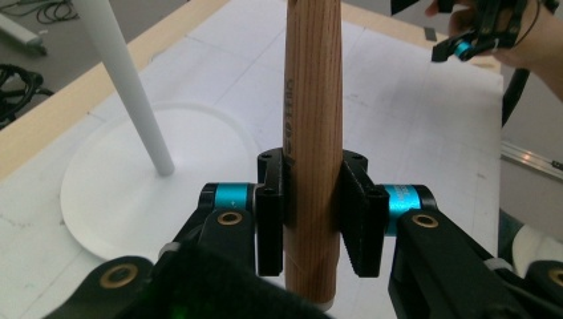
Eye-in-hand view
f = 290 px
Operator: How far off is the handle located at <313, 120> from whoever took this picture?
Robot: Close to 8.0 centimeters.
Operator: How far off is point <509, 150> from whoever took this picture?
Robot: Close to 118.9 centimeters.
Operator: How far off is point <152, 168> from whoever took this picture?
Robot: Close to 31.6 centimeters.
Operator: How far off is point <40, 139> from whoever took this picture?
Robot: Close to 34.8 centimeters.
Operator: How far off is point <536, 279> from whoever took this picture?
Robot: Close to 5.0 centimeters.
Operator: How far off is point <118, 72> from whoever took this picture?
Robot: Close to 20.5 centimeters.
